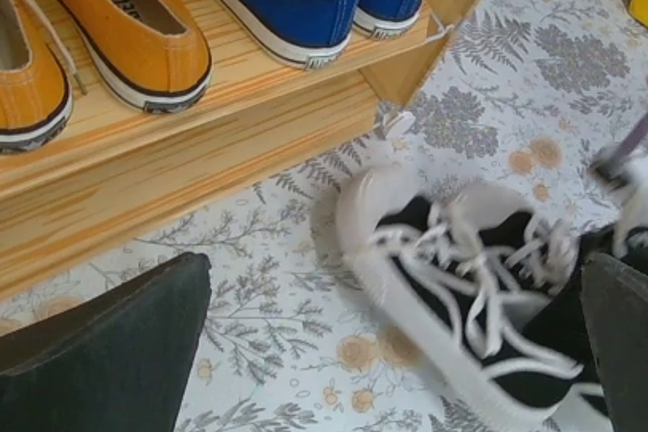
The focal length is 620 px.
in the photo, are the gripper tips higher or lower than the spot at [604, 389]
In the photo, the gripper tips appear higher than the spot at [604, 389].
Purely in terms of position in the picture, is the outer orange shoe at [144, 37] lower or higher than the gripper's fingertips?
In the picture, the outer orange shoe at [144, 37] appears higher than the gripper's fingertips.
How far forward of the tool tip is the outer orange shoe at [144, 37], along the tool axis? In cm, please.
Around 19.3 centimetres forward.
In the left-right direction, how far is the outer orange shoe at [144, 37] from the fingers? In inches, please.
Best guess: 5.4 inches to the left.
